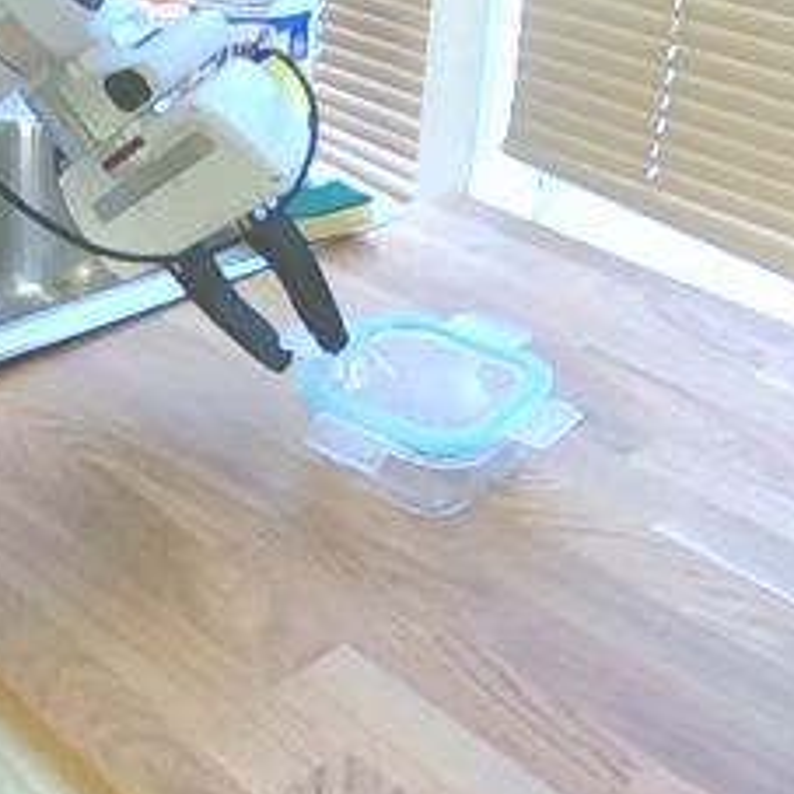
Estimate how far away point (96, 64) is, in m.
0.758
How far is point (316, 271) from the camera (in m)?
0.785
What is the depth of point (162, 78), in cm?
72.0
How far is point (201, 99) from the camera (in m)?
0.722
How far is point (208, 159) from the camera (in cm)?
75.7
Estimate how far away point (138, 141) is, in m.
0.784
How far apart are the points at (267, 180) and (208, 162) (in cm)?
4.2
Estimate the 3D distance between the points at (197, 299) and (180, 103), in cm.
16.4
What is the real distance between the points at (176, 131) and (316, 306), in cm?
12.7
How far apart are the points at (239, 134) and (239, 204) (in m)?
0.052
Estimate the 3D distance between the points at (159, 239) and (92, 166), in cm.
6.0
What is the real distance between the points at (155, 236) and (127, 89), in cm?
11.9
